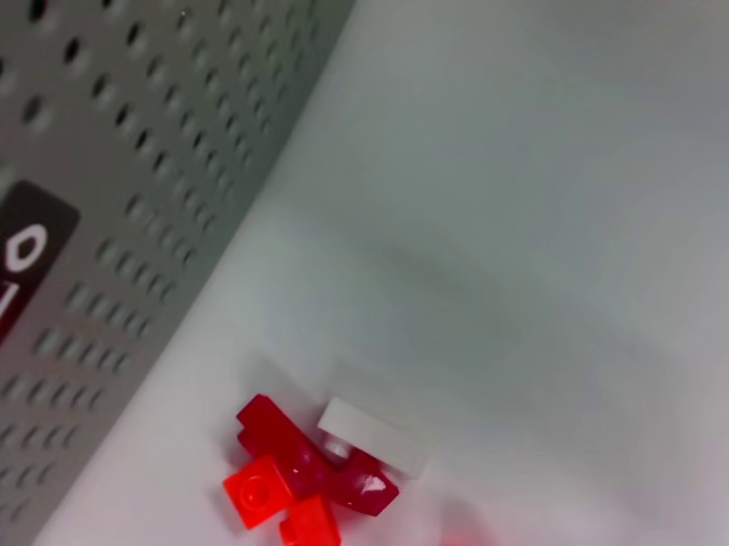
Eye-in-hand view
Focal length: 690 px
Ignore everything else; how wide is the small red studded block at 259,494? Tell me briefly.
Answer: The width of the small red studded block at 259,494 is 15 mm.
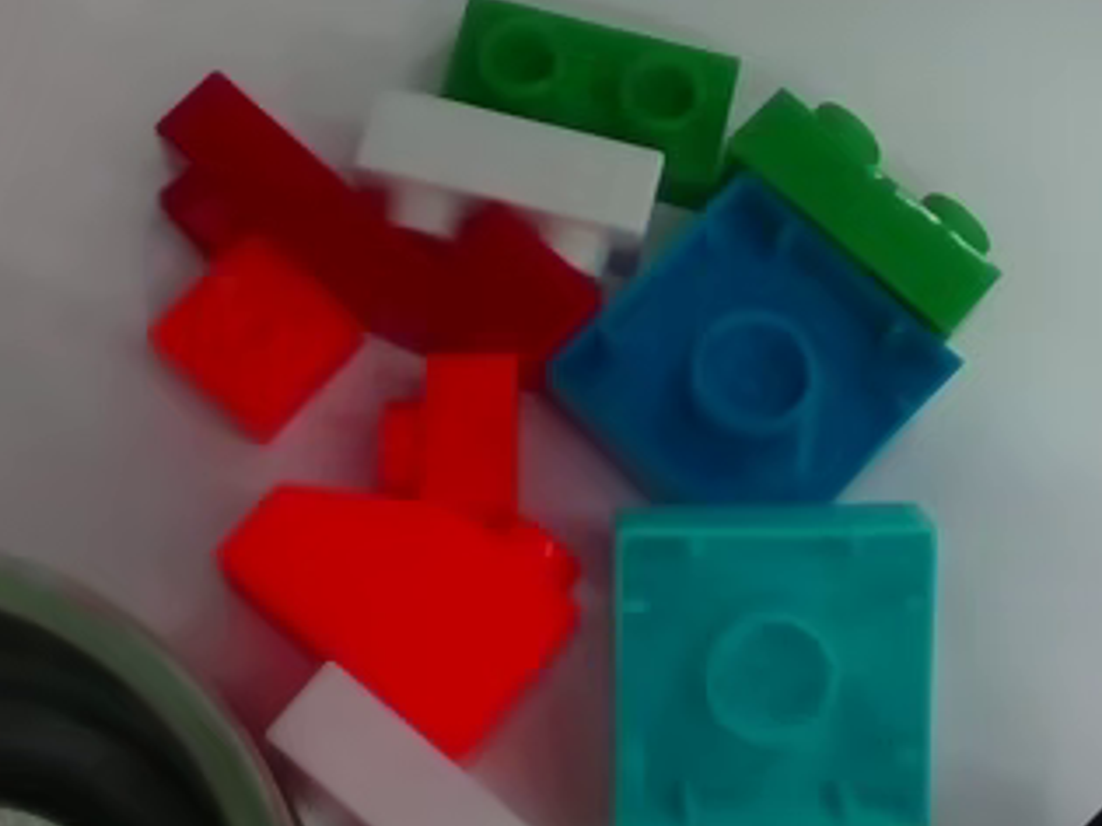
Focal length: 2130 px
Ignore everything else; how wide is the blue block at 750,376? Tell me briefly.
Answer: The width of the blue block at 750,376 is 33 mm.
